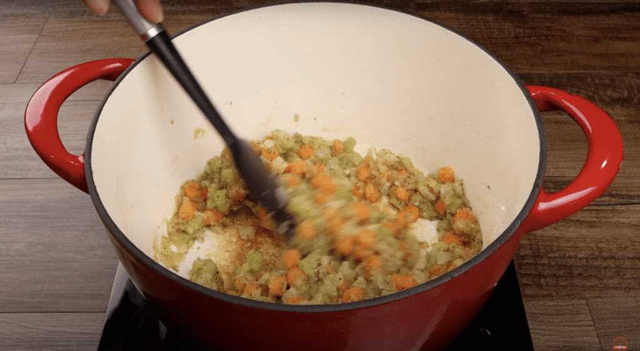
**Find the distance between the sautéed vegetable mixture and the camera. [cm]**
About 43.8 cm

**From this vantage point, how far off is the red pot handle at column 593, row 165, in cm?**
About 35.8 cm

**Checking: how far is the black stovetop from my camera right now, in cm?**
About 41.2 cm

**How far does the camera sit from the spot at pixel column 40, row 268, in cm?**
About 48.8 cm

